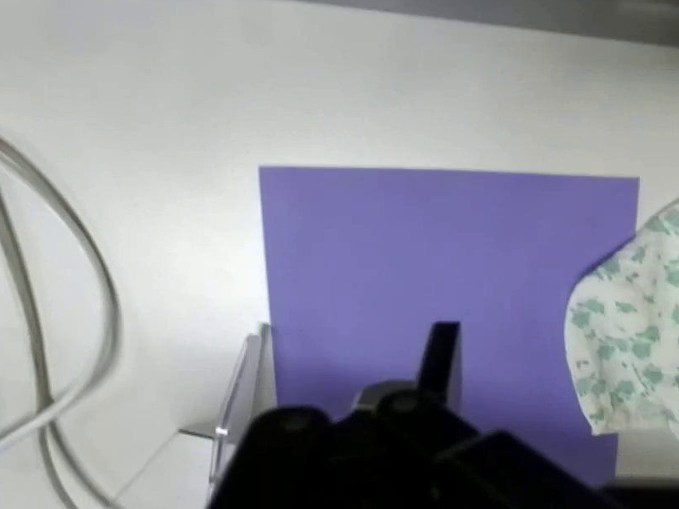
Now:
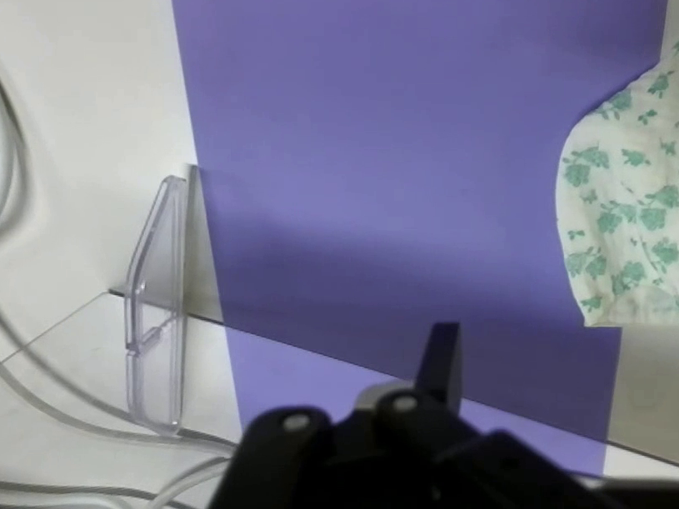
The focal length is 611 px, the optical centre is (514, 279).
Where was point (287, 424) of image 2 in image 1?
on the gripper
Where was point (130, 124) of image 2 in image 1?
[216, 294]
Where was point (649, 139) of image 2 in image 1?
[635, 293]
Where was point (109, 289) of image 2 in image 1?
[179, 429]
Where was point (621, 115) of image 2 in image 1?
[613, 276]
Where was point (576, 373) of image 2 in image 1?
[583, 474]
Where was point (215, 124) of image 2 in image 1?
[288, 292]
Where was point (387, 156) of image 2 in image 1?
[429, 310]
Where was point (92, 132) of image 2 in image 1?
[181, 302]
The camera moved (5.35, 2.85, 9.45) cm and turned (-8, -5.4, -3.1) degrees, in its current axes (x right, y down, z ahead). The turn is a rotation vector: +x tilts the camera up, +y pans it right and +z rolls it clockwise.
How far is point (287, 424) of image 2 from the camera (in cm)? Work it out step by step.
Same point in image 1: it moves with the camera, so can't triangulate
Estimated depth ≈ 10.5 cm
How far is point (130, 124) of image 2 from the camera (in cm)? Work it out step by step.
Same point in image 1: (216, 294)
Lens distortion: small
With the camera's turn undone = (216, 294) rotated by (8, 5.4, 3.1) degrees = (284, 195)
Disparity in x = 284 - 130 = 154 px
Pixels from centre = 284 - 514 = -230 px
Depth = (focal length × move right - pixels from centre × move ahead) / disparity = (611 × 5.35 - (-230) × 9.45) / 154 = (3268.85 - (-2173.5)) / 154 = 5442.35 / 154 = 35.3 cm
